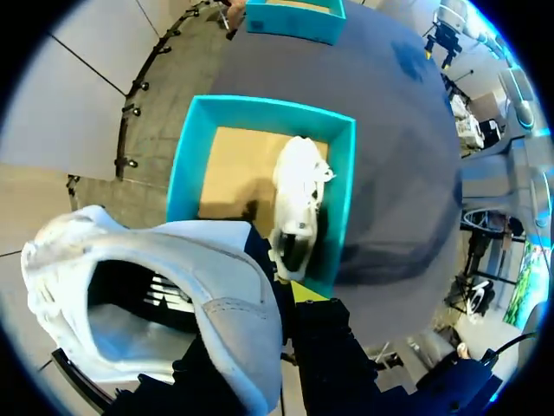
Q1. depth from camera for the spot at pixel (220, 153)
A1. 0.402 m.

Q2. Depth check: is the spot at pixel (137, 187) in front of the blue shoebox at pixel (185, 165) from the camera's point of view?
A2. No.

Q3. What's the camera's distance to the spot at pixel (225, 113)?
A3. 0.330 m.

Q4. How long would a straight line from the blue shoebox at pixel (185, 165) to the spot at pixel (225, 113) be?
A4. 0.135 m.

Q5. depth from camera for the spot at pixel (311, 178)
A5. 0.335 m.

